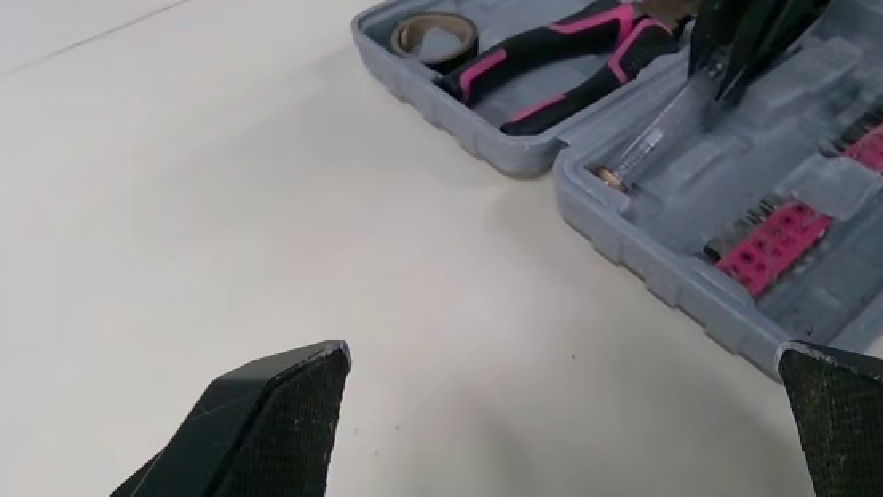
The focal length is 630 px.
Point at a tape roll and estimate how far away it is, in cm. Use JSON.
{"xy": [407, 34], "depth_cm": 29.1}
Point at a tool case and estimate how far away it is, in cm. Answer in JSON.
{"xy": [877, 50], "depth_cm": 28.1}
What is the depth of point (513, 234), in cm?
23.4
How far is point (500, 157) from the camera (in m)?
0.244
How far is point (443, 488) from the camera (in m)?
0.180
